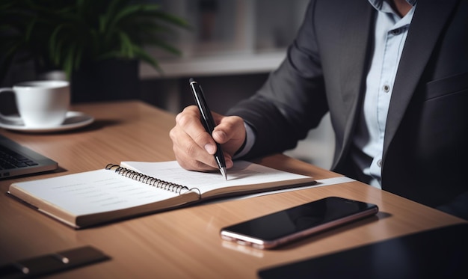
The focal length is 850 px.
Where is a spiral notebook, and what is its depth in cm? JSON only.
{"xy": [143, 190], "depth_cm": 87.4}
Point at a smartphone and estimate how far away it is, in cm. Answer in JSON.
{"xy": [297, 222], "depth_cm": 79.4}
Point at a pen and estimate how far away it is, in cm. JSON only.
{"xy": [208, 123], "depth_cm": 99.1}
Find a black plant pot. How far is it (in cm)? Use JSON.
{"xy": [106, 81], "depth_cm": 151.2}
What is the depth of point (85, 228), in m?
0.80
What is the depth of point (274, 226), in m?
0.79
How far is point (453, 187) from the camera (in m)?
1.07
